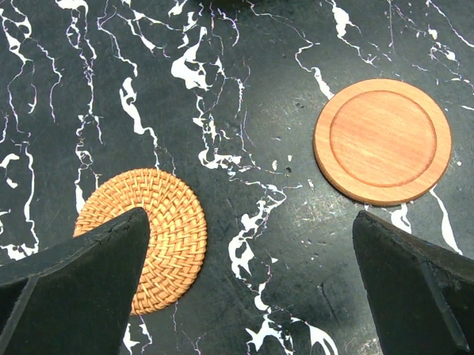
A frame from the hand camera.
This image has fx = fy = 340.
Operator: Going 1.5 in along the direction the fingers point: short of the ringed coaster @ (381, 137) still? True or false?
Robot: True
Operator: Is the ringed coaster @ (381, 137) to the gripper's left or to its right?
Robot: Right
Operator: Does reaching the wicker coaster @ (148, 188) mean moving the hand left or right?
Robot: Left
